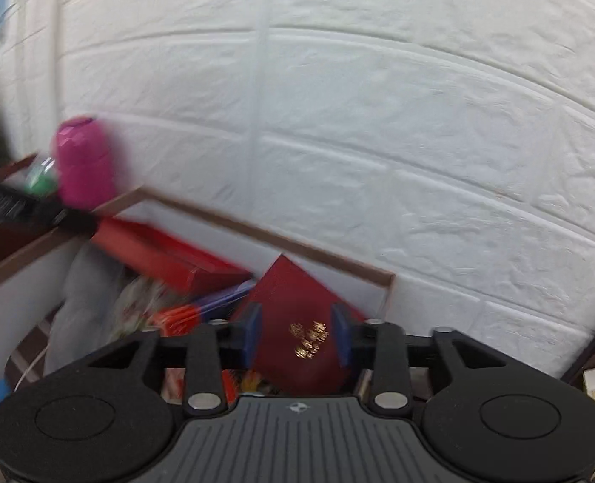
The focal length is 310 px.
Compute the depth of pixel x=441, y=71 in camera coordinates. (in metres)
0.153

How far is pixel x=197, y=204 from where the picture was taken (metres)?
0.283

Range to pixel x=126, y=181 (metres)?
0.318

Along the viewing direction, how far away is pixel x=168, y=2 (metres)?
0.195

